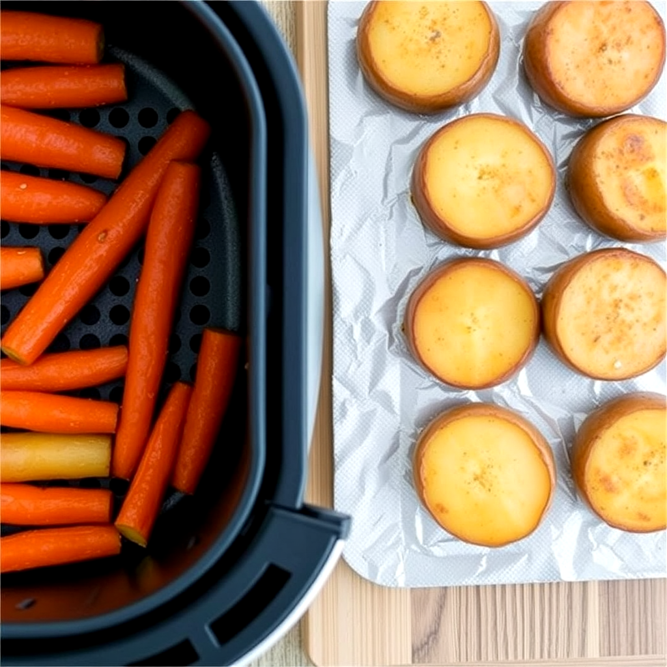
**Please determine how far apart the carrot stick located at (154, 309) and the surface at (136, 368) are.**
2.6cm

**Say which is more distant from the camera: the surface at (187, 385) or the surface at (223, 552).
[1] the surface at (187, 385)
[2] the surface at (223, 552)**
[1]

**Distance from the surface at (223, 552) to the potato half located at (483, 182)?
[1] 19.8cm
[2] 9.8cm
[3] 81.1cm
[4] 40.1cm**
[1]

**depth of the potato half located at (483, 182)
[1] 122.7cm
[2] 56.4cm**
[2]

